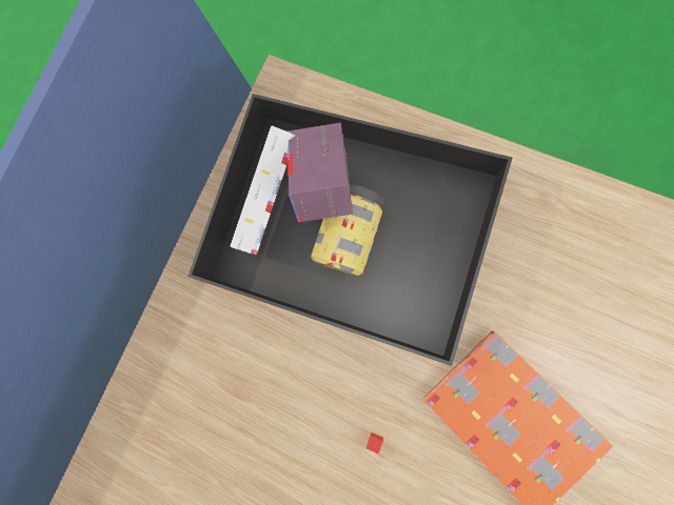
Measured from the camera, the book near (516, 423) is 585 millimetres away.
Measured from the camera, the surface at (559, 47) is 1536 millimetres away.
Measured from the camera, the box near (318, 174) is 546 millimetres away.
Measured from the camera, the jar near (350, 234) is 593 millimetres away.
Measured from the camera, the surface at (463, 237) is 650 millimetres away.
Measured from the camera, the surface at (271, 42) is 1705 millimetres away.
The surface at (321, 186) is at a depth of 533 millimetres.
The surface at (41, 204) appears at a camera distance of 590 millimetres.
